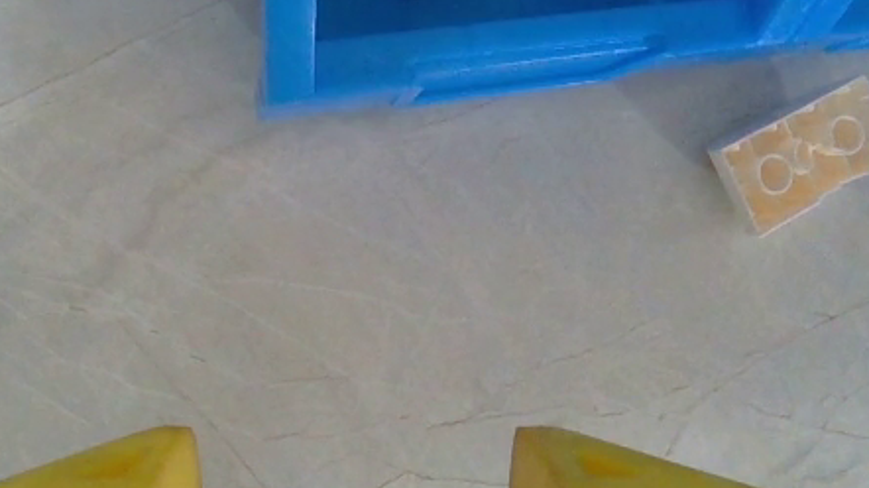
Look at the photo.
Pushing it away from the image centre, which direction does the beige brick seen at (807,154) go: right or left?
right
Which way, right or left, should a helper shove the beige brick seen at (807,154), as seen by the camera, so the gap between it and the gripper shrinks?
left
